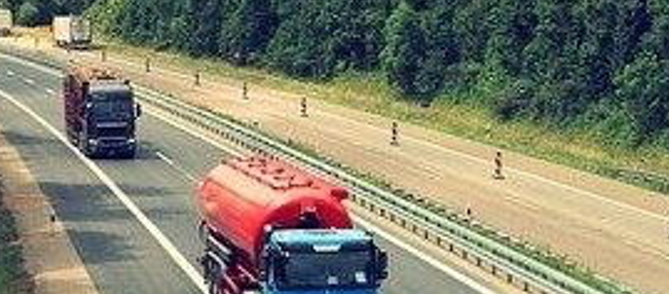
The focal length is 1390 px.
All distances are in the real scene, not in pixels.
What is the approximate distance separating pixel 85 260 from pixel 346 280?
598 inches

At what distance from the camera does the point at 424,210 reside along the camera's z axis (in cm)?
4507

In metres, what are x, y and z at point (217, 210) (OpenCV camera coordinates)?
(-2.89, 1.59, 35.20)

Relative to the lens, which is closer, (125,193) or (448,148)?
(125,193)

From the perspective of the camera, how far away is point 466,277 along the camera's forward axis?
38665 mm

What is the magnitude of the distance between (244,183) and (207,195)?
10.1 ft

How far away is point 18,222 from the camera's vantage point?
48.1 metres

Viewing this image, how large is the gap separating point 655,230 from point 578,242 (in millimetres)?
4326

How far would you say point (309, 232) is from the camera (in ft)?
96.1

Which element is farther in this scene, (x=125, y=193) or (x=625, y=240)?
(x=125, y=193)

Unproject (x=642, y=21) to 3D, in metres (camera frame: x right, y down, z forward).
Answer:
(16.36, -6.70, 72.83)

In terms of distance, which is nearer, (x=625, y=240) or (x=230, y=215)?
(x=230, y=215)

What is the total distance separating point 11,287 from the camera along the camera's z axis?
1498 inches

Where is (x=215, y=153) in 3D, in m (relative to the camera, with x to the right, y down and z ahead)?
(-5.64, 0.31, 67.36)

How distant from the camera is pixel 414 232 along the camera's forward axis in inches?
1803

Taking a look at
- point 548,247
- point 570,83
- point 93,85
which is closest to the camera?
point 548,247

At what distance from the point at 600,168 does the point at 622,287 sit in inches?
1186

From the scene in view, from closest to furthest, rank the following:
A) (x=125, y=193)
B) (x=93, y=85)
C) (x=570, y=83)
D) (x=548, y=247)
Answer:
1. (x=548, y=247)
2. (x=125, y=193)
3. (x=93, y=85)
4. (x=570, y=83)

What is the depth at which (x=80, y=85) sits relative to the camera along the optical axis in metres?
67.1

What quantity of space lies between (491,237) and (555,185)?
59.8ft

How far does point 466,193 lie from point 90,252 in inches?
716

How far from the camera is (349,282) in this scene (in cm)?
2843

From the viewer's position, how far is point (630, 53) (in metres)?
73.1
